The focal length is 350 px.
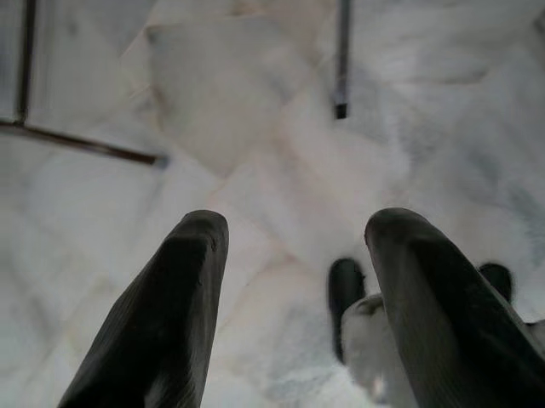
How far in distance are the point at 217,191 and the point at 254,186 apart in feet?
0.232

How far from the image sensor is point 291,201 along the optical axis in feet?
2.140

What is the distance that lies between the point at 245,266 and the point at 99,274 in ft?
1.021

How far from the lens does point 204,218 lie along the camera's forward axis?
0.089m

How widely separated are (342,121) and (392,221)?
584 millimetres

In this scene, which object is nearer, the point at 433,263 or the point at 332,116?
the point at 433,263

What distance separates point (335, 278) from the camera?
2.061ft

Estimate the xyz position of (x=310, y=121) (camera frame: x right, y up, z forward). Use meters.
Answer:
(0.065, 0.152, 0.652)

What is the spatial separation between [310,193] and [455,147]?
0.905ft

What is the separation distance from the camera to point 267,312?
0.645m

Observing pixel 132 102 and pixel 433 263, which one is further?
pixel 132 102

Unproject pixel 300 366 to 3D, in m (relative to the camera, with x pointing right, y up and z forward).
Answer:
(0.045, -0.301, 0.638)

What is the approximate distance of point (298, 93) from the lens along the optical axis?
0.655 m

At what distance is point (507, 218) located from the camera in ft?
2.039

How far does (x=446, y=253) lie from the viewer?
0.228ft

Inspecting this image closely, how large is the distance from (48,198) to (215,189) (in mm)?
417

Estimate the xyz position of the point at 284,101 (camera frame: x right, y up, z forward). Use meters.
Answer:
(0.017, 0.192, 0.658)

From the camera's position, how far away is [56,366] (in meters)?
0.695

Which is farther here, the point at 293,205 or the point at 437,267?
the point at 293,205

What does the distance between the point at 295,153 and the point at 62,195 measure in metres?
0.534

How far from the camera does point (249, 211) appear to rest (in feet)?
2.157
